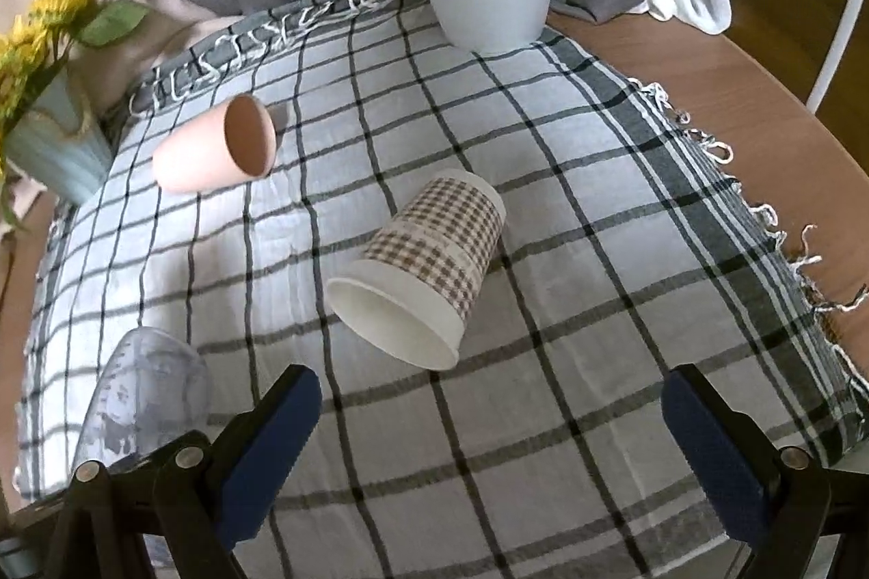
> I'd like the distance from the camera to the checked cloth located at <519, 483>.
(A) 10 centimeters (B) 5 centimeters (C) 34 centimeters (D) 18 centimeters
D
> Width of the checked paper cup located at <409, 292> please.
(A) 3 centimeters (B) 4 centimeters (C) 6 centimeters
C
> Sanity check: how long is the checked paper cup located at <409, 292> really?
(A) 20 centimeters (B) 10 centimeters
B
> What is the depth value of the pink cup located at <227, 147>?
(A) 15 centimeters (B) 8 centimeters (C) 26 centimeters (D) 5 centimeters
C
